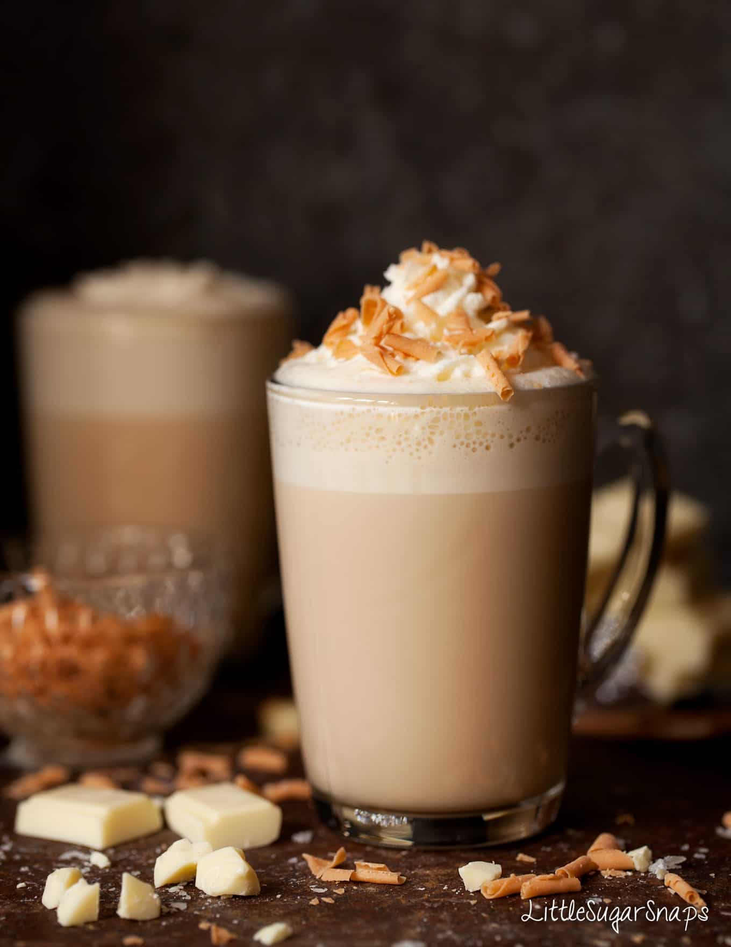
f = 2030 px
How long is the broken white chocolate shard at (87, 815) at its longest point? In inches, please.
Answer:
1.5 inches.
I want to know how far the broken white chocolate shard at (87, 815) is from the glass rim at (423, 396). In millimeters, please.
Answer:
141 millimeters.
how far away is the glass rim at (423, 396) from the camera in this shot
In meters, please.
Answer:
0.476 meters.
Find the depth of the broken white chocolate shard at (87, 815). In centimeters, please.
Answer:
51.6 centimeters.
